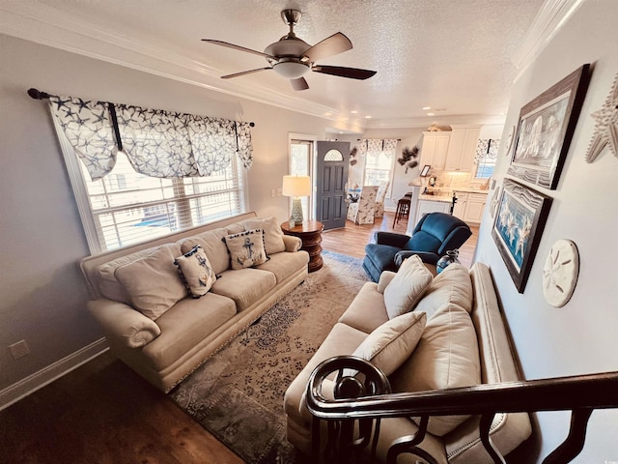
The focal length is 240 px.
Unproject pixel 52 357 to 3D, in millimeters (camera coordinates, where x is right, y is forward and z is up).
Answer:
(-2109, 2014, -1029)

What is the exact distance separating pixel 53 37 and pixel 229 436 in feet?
9.93

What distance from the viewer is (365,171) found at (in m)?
7.65

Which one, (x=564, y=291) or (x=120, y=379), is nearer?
(x=564, y=291)

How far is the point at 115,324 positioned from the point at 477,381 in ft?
7.27

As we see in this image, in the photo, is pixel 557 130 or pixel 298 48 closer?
pixel 557 130

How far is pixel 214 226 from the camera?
3238 mm

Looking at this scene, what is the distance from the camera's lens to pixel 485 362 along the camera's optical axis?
1119 millimetres

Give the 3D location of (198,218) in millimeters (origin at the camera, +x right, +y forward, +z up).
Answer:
(-1440, 3188, 170)

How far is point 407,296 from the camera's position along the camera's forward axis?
1.83 m

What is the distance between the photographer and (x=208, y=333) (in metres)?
2.07

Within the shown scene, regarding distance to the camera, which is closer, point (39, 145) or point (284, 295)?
point (39, 145)

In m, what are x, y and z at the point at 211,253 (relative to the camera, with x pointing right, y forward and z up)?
(-1.07, 2.70, -0.24)

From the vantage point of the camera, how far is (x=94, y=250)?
86.1 inches

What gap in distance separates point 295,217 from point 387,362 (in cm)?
284

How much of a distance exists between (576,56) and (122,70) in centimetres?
313

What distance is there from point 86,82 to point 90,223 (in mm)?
1153

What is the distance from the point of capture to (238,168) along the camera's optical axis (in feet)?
11.7

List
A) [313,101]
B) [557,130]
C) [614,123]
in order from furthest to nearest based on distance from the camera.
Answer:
1. [313,101]
2. [557,130]
3. [614,123]

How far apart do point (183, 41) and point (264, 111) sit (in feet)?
5.26

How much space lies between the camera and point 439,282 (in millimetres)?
1852

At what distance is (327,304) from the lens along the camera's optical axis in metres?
2.98

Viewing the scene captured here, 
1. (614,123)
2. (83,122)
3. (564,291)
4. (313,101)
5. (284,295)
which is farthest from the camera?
(313,101)
